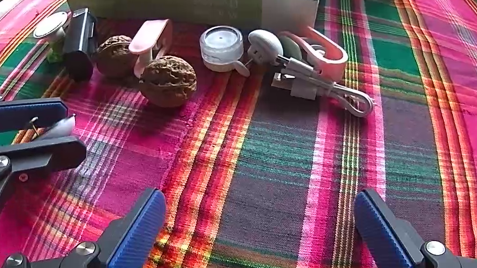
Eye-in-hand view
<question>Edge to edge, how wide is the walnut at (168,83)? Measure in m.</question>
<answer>Somewhere near 0.029 m.</answer>
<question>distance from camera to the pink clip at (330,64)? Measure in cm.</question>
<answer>Maybe 15.6 cm.</answer>
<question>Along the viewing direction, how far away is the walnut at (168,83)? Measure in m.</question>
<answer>Close to 0.140 m.</answer>
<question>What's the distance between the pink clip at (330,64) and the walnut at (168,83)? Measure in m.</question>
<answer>Roughly 0.092 m.</answer>
